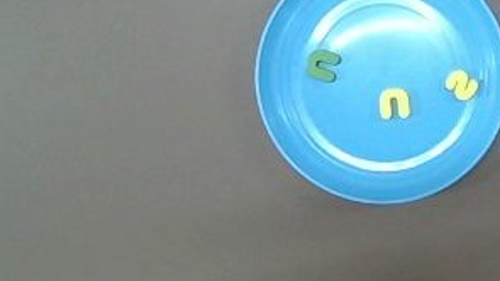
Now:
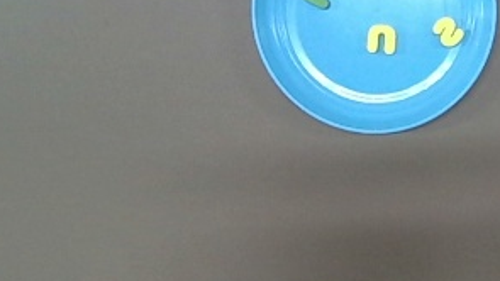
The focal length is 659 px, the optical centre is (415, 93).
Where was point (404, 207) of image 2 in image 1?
[445, 273]
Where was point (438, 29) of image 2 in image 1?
[450, 84]
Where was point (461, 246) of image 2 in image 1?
out of view
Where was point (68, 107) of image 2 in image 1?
[83, 223]
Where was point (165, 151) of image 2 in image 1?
[189, 253]
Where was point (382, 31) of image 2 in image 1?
[393, 95]
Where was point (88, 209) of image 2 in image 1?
out of view
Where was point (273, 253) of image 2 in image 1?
out of view
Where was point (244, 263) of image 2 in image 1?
out of view
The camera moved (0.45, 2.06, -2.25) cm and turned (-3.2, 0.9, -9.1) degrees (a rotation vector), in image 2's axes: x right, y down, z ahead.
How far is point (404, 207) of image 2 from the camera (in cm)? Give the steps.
Same point in image 1: (445, 273)
Lens distortion: small
Without the rotation = (445, 273) rotated by (3.2, -0.9, 9.1) degrees = (409, 236)
Shift in y = 236 − 207 = 29 px
Pixels from centre = 236 − 93 = 143 px
Depth = (focal length × move down − pixels from centre × move ahead) ÷ shift = (659 × 2.06 − 143 × (-2.25)) ÷ 29 = (1357.54 − (-321.75)) ÷ 29 = 1679.29 ÷ 29 = 57.9 cm
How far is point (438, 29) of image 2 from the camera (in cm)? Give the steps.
Same point in image 1: (450, 84)
Lens distortion: small
Without the rotation = (450, 84) rotated by (3.2, -0.9, 9.1) degrees = (444, 52)
Shift in y = 52 − 29 = 23 px
Pixels from centre = 52 − 93 = -41 px
Depth = (focal length × move down − pixels from centre × move ahead) ÷ shift = (659 × 2.06 − (-41) × (-2.25)) ÷ 23 = (1357.54 − 92.25) ÷ 23 = 1265.29 ÷ 23 = 55.0 cm
